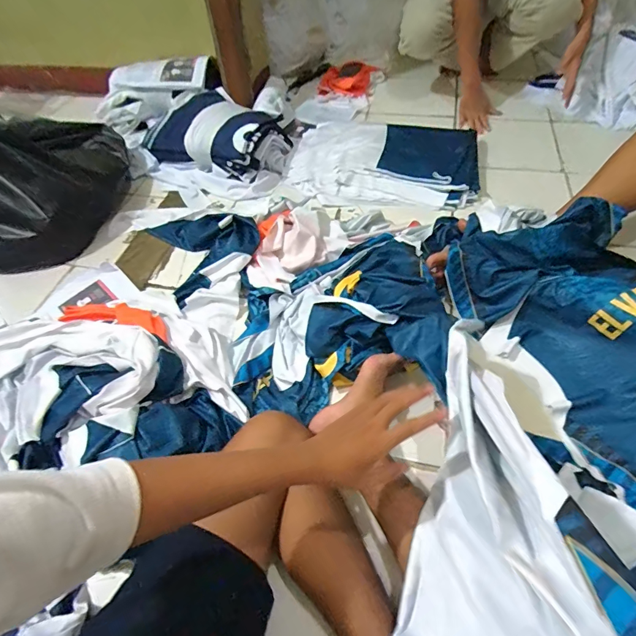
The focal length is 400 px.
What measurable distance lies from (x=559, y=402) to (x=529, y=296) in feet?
0.693

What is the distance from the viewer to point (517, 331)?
804 mm

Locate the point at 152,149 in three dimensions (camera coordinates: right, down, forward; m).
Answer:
(-0.536, -0.546, 1.293)

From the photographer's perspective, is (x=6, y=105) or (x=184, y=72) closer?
(x=184, y=72)

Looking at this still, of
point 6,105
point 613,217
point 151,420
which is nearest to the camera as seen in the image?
point 151,420

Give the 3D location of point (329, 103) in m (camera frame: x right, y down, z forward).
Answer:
(0.044, -0.788, 1.467)

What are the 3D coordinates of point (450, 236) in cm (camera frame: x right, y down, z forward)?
(31.8, -19.5, 95.6)

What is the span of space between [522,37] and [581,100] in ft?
0.948

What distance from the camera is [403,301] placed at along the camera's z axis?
2.288 ft

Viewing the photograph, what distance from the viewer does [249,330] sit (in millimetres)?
826

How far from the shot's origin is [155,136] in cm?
128.3

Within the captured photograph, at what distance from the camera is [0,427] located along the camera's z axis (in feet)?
2.212

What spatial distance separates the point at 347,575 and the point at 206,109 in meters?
1.241

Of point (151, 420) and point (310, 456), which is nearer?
point (310, 456)

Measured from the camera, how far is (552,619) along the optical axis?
35.4 centimetres

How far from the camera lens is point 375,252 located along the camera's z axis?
84.6 cm

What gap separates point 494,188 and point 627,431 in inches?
28.37

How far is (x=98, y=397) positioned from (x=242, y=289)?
37.8cm

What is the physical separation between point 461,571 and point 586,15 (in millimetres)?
1529

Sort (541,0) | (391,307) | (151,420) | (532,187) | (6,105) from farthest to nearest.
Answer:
1. (6,105)
2. (541,0)
3. (532,187)
4. (391,307)
5. (151,420)

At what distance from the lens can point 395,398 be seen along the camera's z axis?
1.585 ft

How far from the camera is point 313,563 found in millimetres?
528

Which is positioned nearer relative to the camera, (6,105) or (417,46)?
(417,46)
